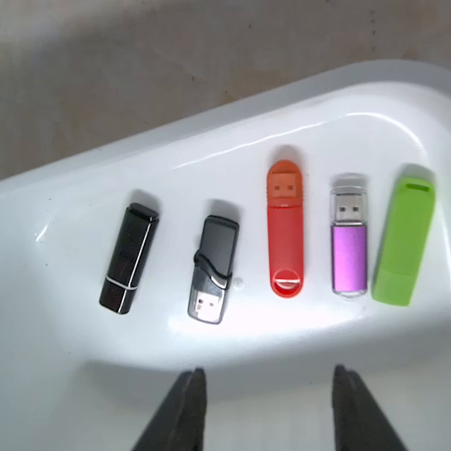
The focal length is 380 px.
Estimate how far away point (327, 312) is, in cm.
19.4
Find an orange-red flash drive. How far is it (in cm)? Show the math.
Pixel: (283, 177)
Edges: (283, 160), (287, 296)
Apparent size = √((287 − 283)² + (296 − 160)²) = 136 px
Real size ≈ 6.4 cm
Distance = focal length × real size ÷ apparent size = 380 × 6.4 ÷ 136 = 17.9 cm
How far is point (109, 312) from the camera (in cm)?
21.2
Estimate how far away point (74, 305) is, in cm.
21.5
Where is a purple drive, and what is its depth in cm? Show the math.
Pixel: (346, 197)
Edges: (349, 187), (349, 297)
Apparent size = 297 − 187 = 110 px
Real size ≈ 5.1 cm
Distance = focal length × real size ÷ apparent size = 380 × 5.1 ÷ 110 = 17.6 cm
